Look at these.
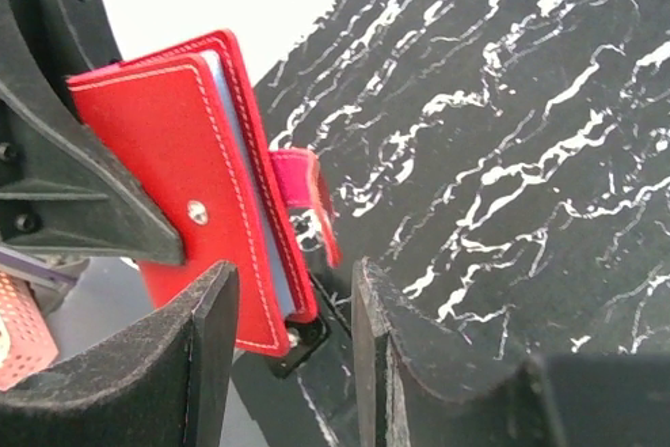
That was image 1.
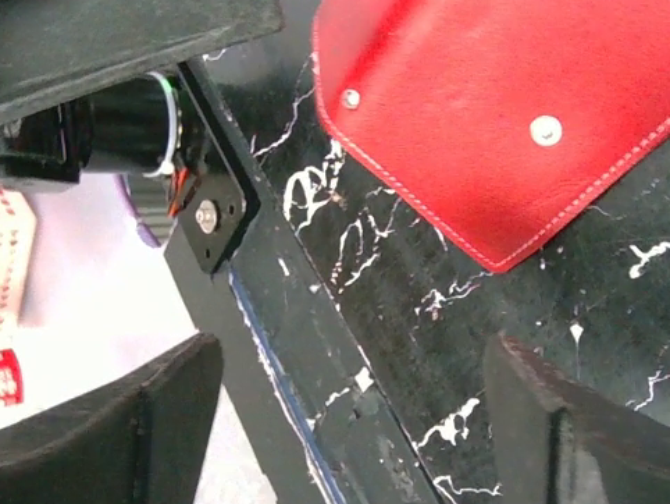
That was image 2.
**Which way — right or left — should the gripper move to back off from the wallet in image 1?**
right

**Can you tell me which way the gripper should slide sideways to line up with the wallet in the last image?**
right

